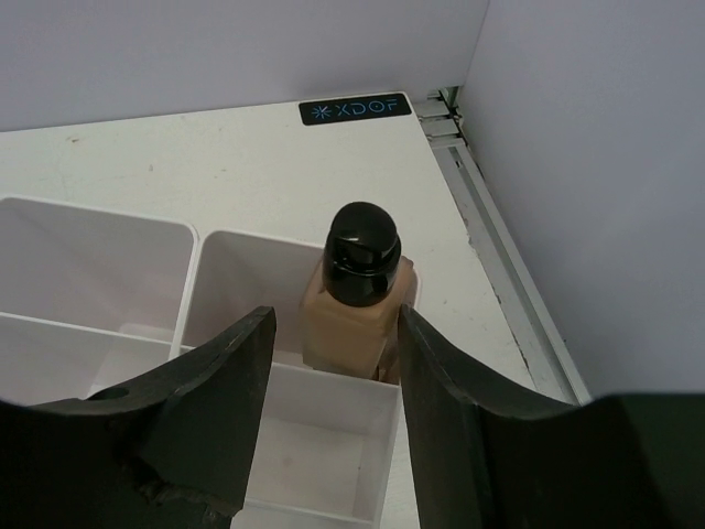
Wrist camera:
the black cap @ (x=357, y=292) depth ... 13 cm
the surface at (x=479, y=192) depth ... 41 cm
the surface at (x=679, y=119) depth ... 24 cm
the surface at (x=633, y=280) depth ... 28 cm
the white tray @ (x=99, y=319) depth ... 28 cm
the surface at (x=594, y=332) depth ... 32 cm
